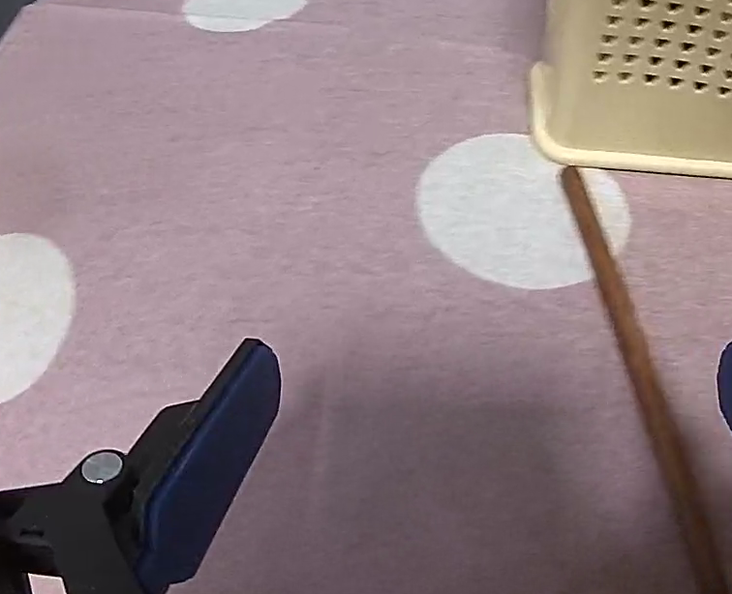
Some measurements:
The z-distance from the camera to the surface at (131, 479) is 82 mm.
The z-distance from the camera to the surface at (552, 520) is 135 mm.
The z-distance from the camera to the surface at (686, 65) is 159 mm.
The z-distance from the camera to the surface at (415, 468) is 147 mm.
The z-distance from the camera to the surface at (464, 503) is 141 mm.
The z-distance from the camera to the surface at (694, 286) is 167 mm.
